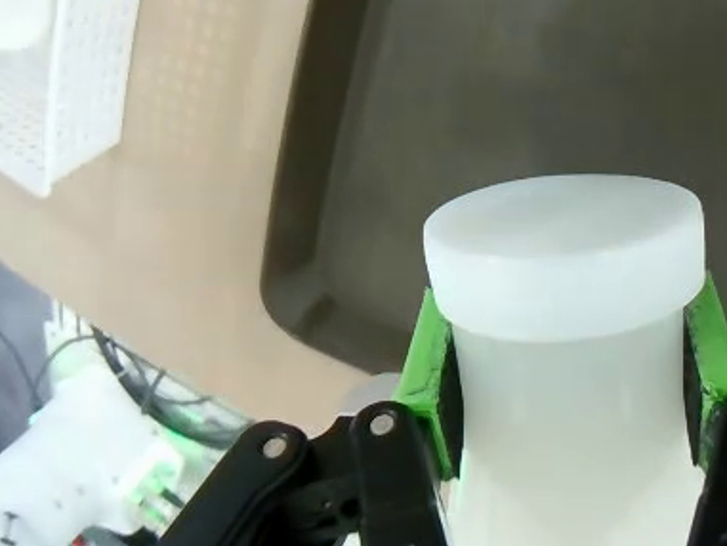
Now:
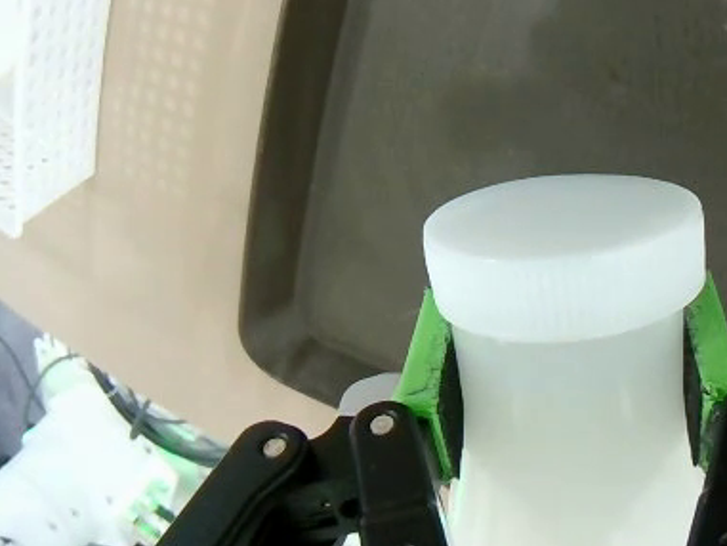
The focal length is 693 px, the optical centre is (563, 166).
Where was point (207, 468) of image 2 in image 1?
[213, 454]
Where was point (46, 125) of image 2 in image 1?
[80, 87]
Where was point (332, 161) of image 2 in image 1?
[357, 123]
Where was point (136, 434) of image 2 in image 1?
[144, 414]
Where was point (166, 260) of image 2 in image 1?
[189, 225]
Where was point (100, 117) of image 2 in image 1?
[129, 86]
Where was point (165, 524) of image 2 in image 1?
[170, 508]
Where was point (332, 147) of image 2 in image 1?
[357, 110]
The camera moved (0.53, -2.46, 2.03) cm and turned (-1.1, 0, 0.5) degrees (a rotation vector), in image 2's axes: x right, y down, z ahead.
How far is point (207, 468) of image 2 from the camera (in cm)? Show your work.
In image 1: (213, 454)
Lens distortion: too large to triangulate
Estimated depth ≈ 58.9 cm
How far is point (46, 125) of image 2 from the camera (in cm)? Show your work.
In image 1: (80, 87)
Lens distortion: too large to triangulate
Estimated depth ≈ 28.2 cm
